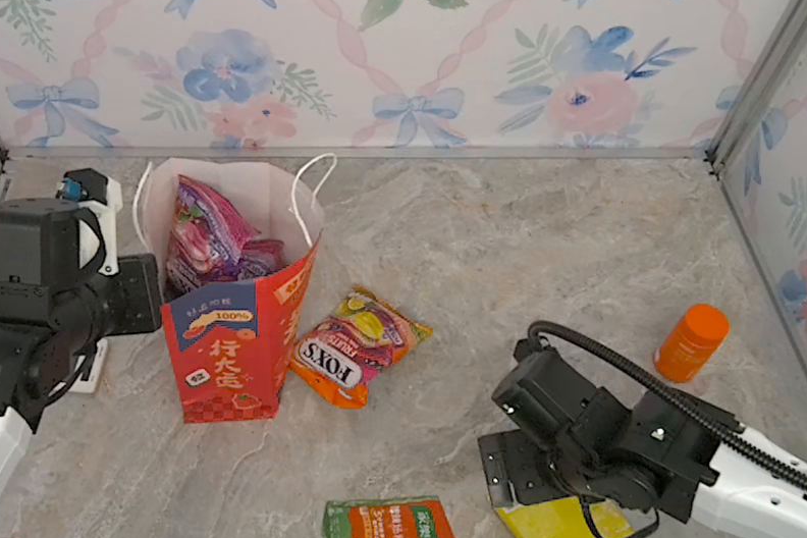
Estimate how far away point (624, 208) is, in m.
1.166
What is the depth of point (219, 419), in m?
0.933
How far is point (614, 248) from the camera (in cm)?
111.7
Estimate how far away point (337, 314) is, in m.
1.025
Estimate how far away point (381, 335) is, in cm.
97.0
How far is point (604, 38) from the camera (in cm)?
111.0
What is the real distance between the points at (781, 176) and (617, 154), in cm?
23.4
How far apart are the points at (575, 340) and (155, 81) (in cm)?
78.9
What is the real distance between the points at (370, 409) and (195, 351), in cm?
25.9
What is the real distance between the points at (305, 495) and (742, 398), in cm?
56.7
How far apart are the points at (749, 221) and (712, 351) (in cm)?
37.8
